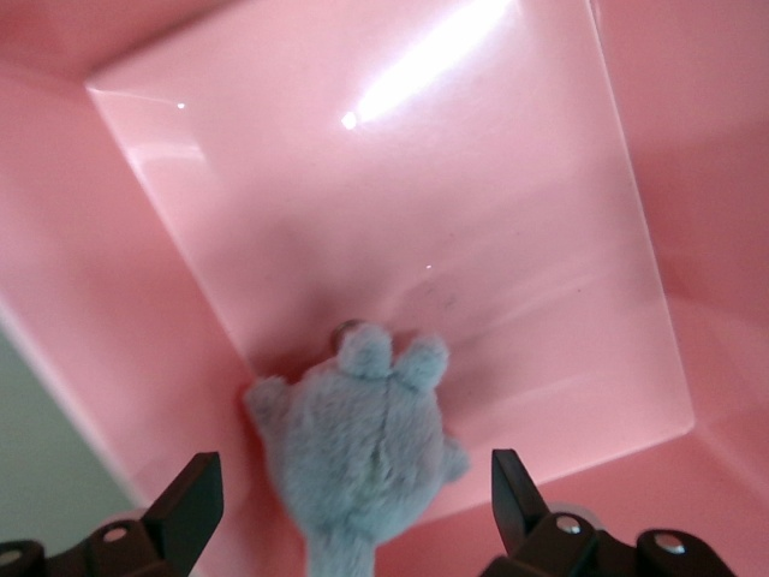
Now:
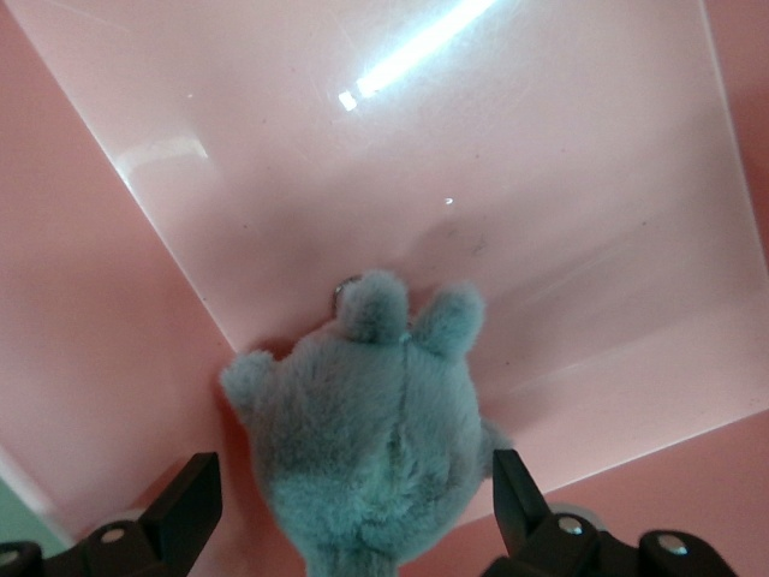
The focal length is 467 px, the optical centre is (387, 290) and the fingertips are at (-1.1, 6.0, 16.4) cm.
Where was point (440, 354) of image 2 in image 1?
[414, 388]
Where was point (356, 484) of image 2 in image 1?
[346, 483]
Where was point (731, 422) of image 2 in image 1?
[644, 447]
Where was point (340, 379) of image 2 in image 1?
[338, 405]
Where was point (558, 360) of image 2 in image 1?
[507, 391]
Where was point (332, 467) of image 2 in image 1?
[329, 470]
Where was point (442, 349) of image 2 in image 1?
[415, 385]
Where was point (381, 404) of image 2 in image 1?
[367, 425]
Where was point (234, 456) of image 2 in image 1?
[253, 456]
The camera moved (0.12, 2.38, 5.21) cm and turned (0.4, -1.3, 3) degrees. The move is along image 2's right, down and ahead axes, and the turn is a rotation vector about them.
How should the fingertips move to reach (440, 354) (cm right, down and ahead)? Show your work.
In image 1: (414, 388)
Lens distortion: small
Corrected for the turn = (414, 388) rotated by (-0.4, 1.3, -3) degrees = (430, 390)
Disparity in y = 390 - 354 = 36 px
Pixels from centre = 390 - 290 = 100 px
Depth = (focal length * move down - pixels from centre * move ahead) / disparity = (467 * 2.38 - 100 * 5.21) / 36 = (1111.46 - 521) / 36 = 590.46 / 36 = 16.4 cm
Right of the camera = (x - centre x) * depth / focal length = (440 - 387) * 16.4 / 467 = 1.9 cm
Down from the camera = (y - centre y) * depth / focal length = (354 - 290) * 16.4 / 467 = 2.2 cm
Offset = (right, down, depth) - fingertips = (1.9, 2.2, 16.4) - (-1.1, 6.0, 16.4) = (3.0, -3.8, 0.0) cm
Between the fingers? no
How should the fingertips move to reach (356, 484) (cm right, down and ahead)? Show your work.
In image 1: (346, 483)
Lens distortion: small
Corrected for the turn = (346, 483) rotated by (-0.4, 1.3, -3) degrees = (367, 488)
Disparity in x = 367 - 356 = 11 px
Pixels from centre = 367 - 387 = -20 px
Depth = (focal length * move right - pixels from centre * move ahead) / disparity = (467 * 0.12 - (-20) * 5.21) / 11 = (56.04 - (-104.2)) / 11 = 160.24 / 11 = 14.6 cm
Right of the camera = (x - centre x) * depth / focal length = (356 - 387) * 14.6 / 467 = -1.0 cm
Down from the camera = (y - centre y) * depth / focal length = (484 - 290) * 14.6 / 467 = 6.1 cm
Offset = (right, down, depth) - fingertips = (-1.0, 6.1, 14.6) - (-1.1, 6.0, 16.4) = (0.1, 0.1, -1.8) cm
Between the fingers? yes
